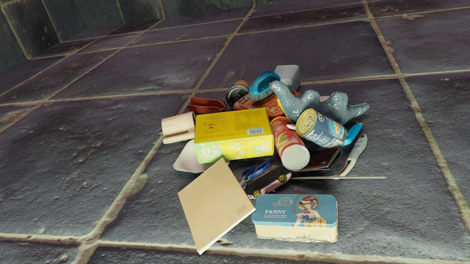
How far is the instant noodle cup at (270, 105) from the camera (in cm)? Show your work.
Opposite edges: (242, 97), (300, 95)
Actual size parallel to the image plane ~ 19.3 cm
Size in pixels = sqrt((300 - 242)**2 + (97 - 95)**2) = 58 px
Focal length ~ 340 px
Depth = focal length * actual size / size in pixels = 340 * 19.3 / 58 = 113.1 cm
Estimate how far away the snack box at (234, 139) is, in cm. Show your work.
Opposite edges: (194, 140), (271, 131)
Actual size parallel to the image plane ~ 21.9 cm
Size in pixels = sqrt((271 - 194)**2 + (140 - 131)**2) = 78 px
Depth = focal length * actual size / size in pixels = 340 * 21.9 / 78 = 95.5 cm
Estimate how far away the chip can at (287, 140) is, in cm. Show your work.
Opposite edges: (275, 117), (301, 169)
Actual size parallel to the image plane ~ 15.5 cm
Size in pixels = sqrt((301 - 275)**2 + (169 - 117)**2) = 58 px
Depth = focal length * actual size / size in pixels = 340 * 15.5 / 58 = 90.9 cm
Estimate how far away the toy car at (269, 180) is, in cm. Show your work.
Opposite edges: (246, 193), (288, 170)
Actual size parallel to the image plane ~ 11.8 cm
Size in pixels = sqrt((288 - 246)**2 + (193 - 170)**2) = 48 px
Depth = focal length * actual size / size in pixels = 340 * 11.8 / 48 = 83.6 cm
